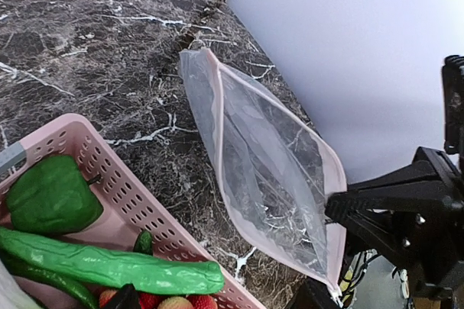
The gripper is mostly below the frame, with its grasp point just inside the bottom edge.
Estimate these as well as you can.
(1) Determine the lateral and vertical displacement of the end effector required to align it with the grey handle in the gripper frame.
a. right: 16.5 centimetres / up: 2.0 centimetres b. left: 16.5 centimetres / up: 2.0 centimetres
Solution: b.
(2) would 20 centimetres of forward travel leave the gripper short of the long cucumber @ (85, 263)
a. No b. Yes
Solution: a.
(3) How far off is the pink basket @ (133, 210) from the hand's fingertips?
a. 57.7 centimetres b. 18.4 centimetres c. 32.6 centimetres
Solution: b.
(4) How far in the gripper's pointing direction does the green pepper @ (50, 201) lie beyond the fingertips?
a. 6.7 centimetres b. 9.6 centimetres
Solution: b.
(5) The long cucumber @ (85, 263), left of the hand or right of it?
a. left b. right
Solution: a.
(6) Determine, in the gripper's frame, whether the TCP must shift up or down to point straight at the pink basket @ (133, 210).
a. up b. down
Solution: b.
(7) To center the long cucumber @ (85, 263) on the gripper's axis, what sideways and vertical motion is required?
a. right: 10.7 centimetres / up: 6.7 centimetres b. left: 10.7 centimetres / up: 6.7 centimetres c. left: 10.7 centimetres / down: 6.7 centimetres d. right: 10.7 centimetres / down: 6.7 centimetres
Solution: c.
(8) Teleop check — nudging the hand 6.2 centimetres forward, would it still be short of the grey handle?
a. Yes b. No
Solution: a.
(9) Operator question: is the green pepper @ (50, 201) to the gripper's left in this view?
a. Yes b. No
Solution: a.
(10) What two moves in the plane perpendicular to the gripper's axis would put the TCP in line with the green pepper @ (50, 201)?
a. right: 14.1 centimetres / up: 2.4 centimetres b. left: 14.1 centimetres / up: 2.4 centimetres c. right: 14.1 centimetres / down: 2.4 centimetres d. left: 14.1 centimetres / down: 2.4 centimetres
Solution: d.
